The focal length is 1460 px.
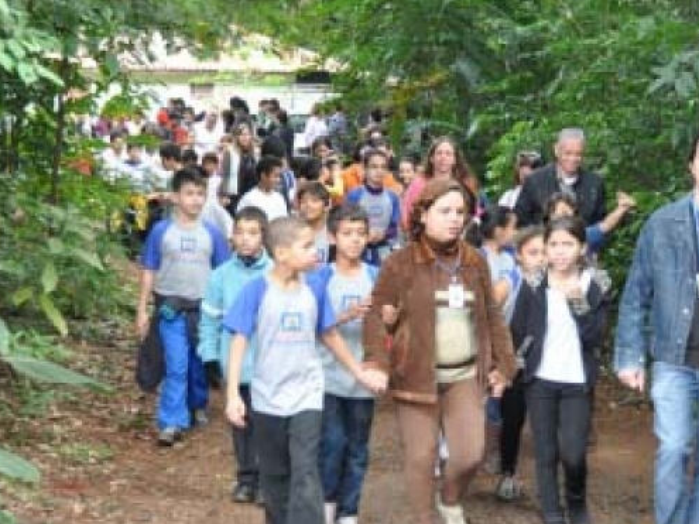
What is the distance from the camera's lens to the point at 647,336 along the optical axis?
8905 millimetres

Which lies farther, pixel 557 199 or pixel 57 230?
pixel 57 230

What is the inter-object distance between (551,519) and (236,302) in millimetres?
1769

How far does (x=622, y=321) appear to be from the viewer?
643cm

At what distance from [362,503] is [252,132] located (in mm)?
10124

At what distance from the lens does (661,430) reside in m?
6.27

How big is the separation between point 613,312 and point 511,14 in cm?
383

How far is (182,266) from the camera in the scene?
9317 millimetres

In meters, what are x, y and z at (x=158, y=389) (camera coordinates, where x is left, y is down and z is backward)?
(1.42, 0.95, -10.91)

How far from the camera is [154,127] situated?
21.4 m

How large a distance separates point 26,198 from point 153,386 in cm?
175

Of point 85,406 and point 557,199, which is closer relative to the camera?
point 557,199

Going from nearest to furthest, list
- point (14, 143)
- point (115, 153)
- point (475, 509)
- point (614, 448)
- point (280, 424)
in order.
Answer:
point (280, 424) < point (475, 509) < point (614, 448) < point (14, 143) < point (115, 153)

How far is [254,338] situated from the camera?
651 centimetres

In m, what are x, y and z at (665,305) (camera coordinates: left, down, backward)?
(-1.37, 0.19, -6.29)

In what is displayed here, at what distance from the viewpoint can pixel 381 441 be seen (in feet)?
31.0

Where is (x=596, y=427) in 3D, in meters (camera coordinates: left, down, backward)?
(-1.66, 1.11, -9.74)

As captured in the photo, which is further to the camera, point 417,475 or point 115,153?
point 115,153

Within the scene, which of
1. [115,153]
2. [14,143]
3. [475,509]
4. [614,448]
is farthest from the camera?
[115,153]

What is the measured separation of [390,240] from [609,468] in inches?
136

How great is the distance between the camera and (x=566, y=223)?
270 inches

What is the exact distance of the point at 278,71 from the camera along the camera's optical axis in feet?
128

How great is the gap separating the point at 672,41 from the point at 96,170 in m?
6.18
